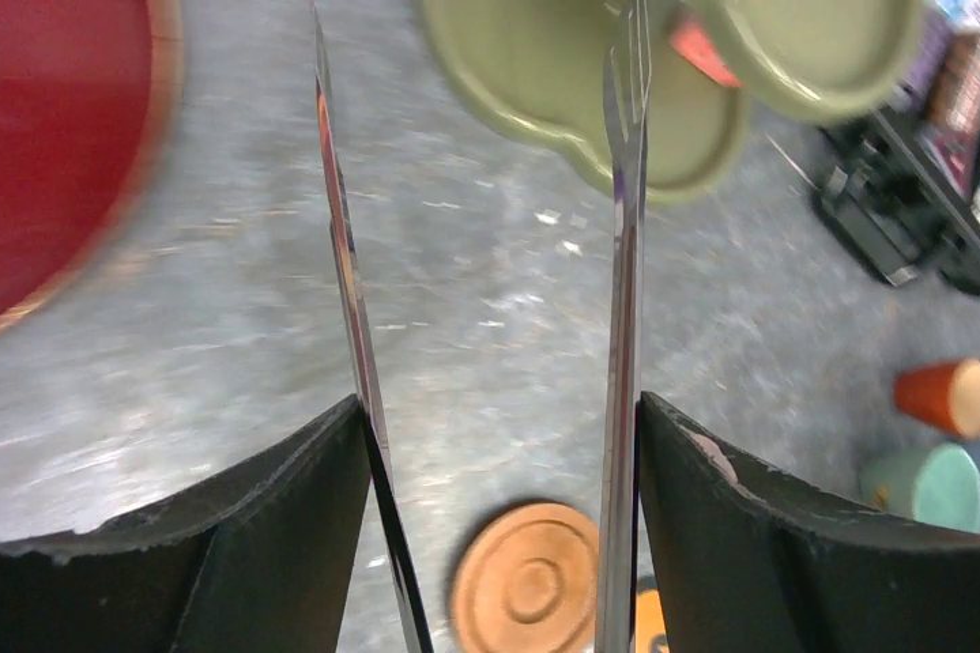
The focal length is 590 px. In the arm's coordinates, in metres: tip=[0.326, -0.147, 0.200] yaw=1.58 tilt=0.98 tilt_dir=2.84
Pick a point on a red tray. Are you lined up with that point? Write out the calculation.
Red tray: pixel (48, 71)
Where the gripper would land if lowered vertically: (358, 371)
Offset right in the picture ~ -0.140 m
Offset up in the picture ~ 0.137 m
Picture right, in the arm's axes = (cos(yaw), sin(yaw)) = (cos(1.58), sin(1.58)) = (-0.009, 1.000)
Picture up, in the arm's axes = (-sin(yaw), cos(yaw)) = (-1.000, -0.009)
Move = offset right * picture right + offset up * picture up = -0.140 * (-0.009, 1.000) + 0.137 * (-1.000, -0.009) = (-0.136, -0.141) m
Goal = tip + move = (0.326, -0.147) + (-0.136, -0.141) = (0.190, -0.288) m
Distance to move = sqrt((-0.136)**2 + (-0.141)**2) = 0.196 m
Lined up (within 0.02 m)? 0.196 >= 0.02, so no
